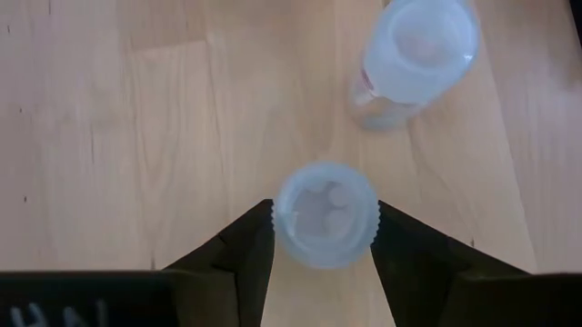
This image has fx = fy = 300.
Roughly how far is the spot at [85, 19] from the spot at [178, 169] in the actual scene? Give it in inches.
approx 3.9in

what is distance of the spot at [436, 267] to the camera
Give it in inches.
Estimated at 2.5in.

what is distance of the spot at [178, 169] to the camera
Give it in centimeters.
Somewhere near 15.0cm.

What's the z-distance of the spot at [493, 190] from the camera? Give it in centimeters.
Looks like 14.4cm.

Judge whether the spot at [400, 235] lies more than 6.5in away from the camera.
No.

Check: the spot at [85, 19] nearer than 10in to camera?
Yes.

